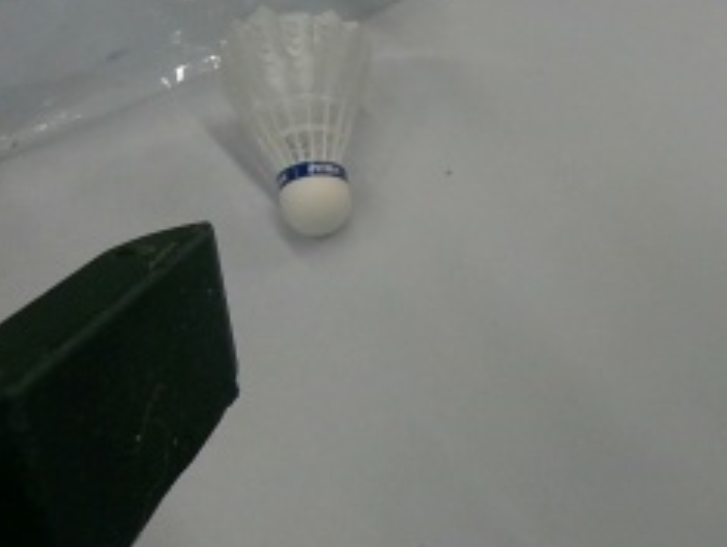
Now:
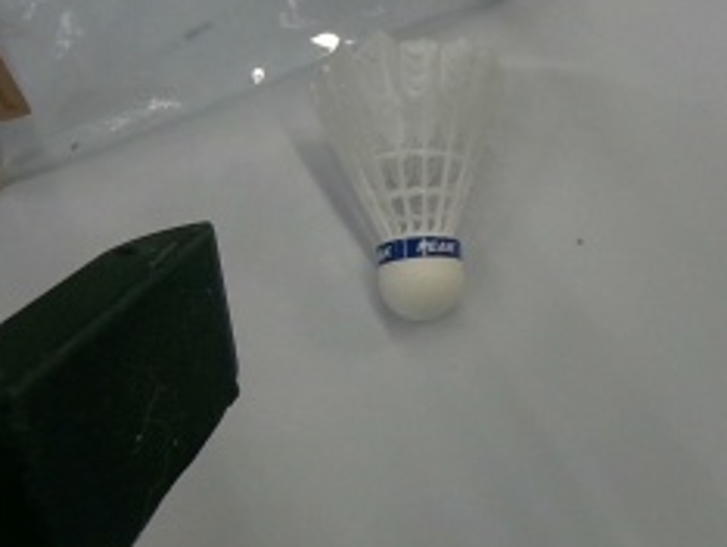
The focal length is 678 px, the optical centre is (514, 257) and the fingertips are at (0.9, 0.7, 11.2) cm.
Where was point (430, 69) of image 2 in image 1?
[305, 33]
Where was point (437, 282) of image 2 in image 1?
[326, 198]
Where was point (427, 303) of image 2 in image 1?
[319, 215]
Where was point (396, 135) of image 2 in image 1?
[282, 84]
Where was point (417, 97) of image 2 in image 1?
[297, 55]
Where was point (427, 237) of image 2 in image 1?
[315, 162]
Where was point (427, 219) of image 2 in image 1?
[314, 149]
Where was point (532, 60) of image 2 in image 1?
[402, 51]
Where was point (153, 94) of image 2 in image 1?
[82, 100]
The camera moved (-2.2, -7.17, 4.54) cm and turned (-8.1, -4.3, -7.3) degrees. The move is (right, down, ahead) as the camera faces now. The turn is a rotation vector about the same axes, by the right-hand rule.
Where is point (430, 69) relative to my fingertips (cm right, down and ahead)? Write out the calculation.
Same point in image 1: (305, 33)
Lens distortion: small
Without the rotation = (305, 33) rotated by (8.1, 4.3, 7.3) degrees = (386, -97)
Disparity in y = -97 - 69 = -166 px
Pixels from centre = -97 - 257 = -354 px
Depth = (focal length * move down - pixels from centre * move ahead) / disparity = (678 * (-7.17) - (-354) * 4.54) / (-166) = (-4861.26 - (-1607.16)) / (-166) = -3254.1 / (-166) = 19.6 cm
Right of the camera = (x - centre x) * depth / focal length = (430 - 514) * 19.6 / 678 = -2.4 cm
Down from the camera = (y - centre y) * depth / focal length = (69 - 257) * 19.6 / 678 = -5.4 cm
From the fingertips = (right, down, depth) - fingertips = (-2.4, -5.4, 19.6) - (0.9, 0.7, 11.2) = (-3.3, -6.1, 8.4) cm
Between the fingers? no
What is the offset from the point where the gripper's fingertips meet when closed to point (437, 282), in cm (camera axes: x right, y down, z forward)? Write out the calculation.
Same point in image 1: (326, 198)
Lens distortion: small
Without the rotation = (326, 198) rotated by (8.1, 4.3, 7.3) degrees = (391, 81)
Disparity in y = 81 - 282 = -201 px
Pixels from centre = 81 - 257 = -176 px
Depth = (focal length * move down - pixels from centre * move ahead) / disparity = (678 * (-7.17) - (-176) * 4.54) / (-201) = (-4861.26 - (-799.04)) / (-201) = -4062.22 / (-201) = 20.2 cm
Right of the camera = (x - centre x) * depth / focal length = (437 - 514) * 20.2 / 678 = -2.3 cm
Down from the camera = (y - centre y) * depth / focal length = (282 - 257) * 20.2 / 678 = 0.7 cm
From the fingertips = (right, down, depth) - fingertips = (-2.3, 0.7, 20.2) - (0.9, 0.7, 11.2) = (-3.2, 0.0, 9.0) cm
Between the fingers? no
